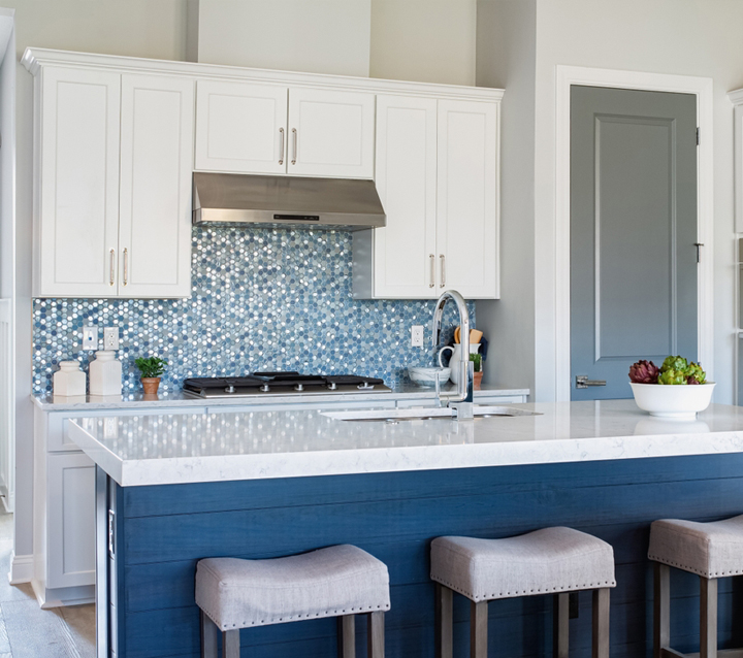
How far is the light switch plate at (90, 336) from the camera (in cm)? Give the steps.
Edge pixels: (90, 325), (90, 350)
Real size: about 12.0 cm
Size in pixels = 350 - 325 = 25 px
Focal length: about 860 px
Depth = focal length * real size / size in pixels = 860 * 12.0 / 25 = 412.8 cm
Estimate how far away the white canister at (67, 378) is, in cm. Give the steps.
Edge pixels: (69, 360), (69, 396)
Real size: about 16.3 cm
Size in pixels = 396 - 360 = 36 px
Depth = focal length * real size / size in pixels = 860 * 16.3 / 36 = 389.4 cm
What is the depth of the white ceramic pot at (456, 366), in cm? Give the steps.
Edge pixels: (437, 354), (477, 354)
Real size: about 21.9 cm
Size in pixels = 477 - 437 = 40 px
Depth = focal length * real size / size in pixels = 860 * 21.9 / 40 = 470.9 cm
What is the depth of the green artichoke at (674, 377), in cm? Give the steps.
Edge pixels: (658, 377), (686, 377)
Real size: about 8.9 cm
Size in pixels = 686 - 658 = 28 px
Depth = focal length * real size / size in pixels = 860 * 8.9 / 28 = 273.4 cm
